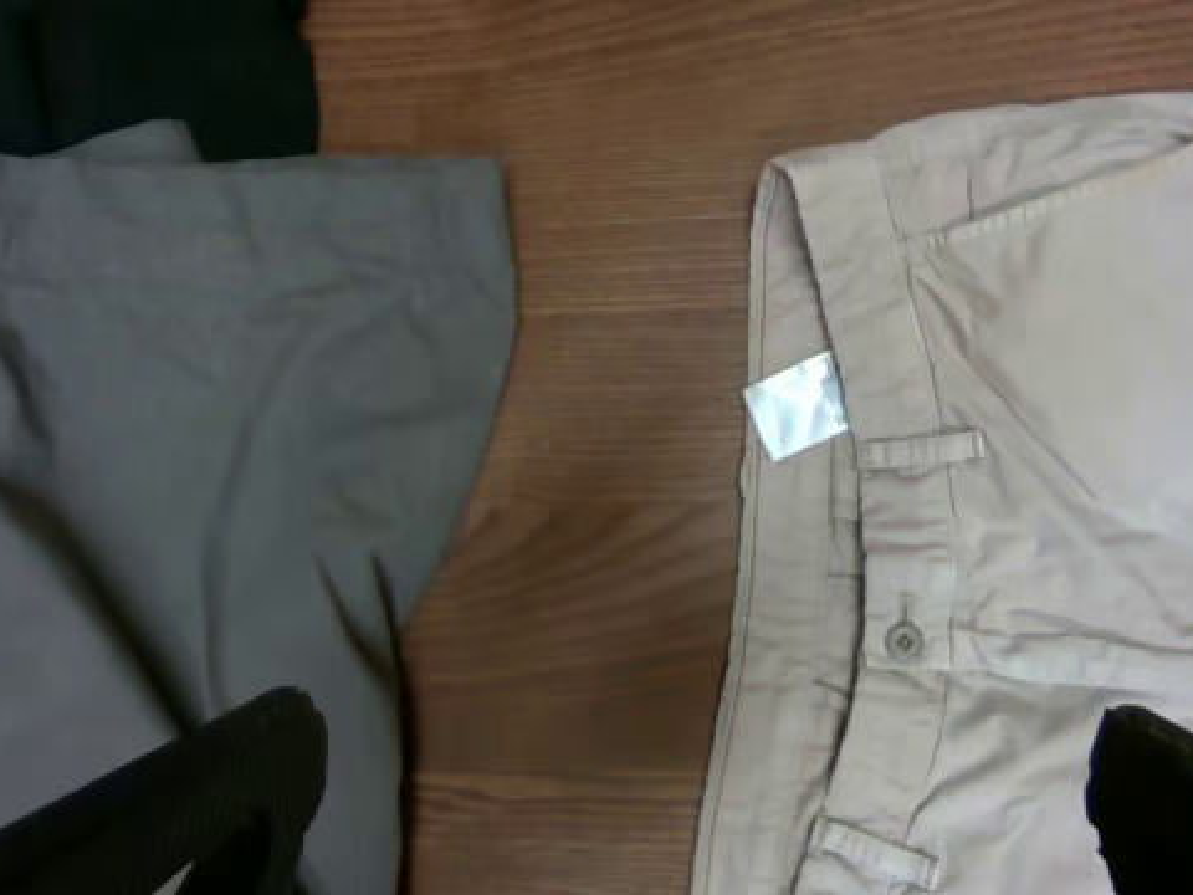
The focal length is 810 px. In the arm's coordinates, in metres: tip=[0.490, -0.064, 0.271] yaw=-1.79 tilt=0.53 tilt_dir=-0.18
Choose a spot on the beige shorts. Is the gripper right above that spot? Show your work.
Beige shorts: pixel (1147, 297)
Spot straight below the gripper: (723, 569)
Offset right in the picture ≈ 0.187 m
Offset up in the picture ≈ 0.122 m
Picture right, in the arm's axes = (cos(yaw), sin(yaw)) = (cos(-1.79), sin(-1.79)) = (-0.217, -0.976)
Picture up, in the arm's axes = (-sin(yaw), cos(yaw)) = (0.976, -0.217)
Move = offset right × picture right + offset up × picture up = 0.187 × (-0.217, -0.976) + 0.122 × (0.976, -0.217) = (0.078, -0.209) m
New position = tip + move = (0.490, -0.064) + (0.078, -0.209) = (0.568, -0.273) m
Length of the move = √(0.078² + (-0.209)²) = 0.223 m
Lined up (within 0.02 m)? 0.223 ≥ 0.02, so no
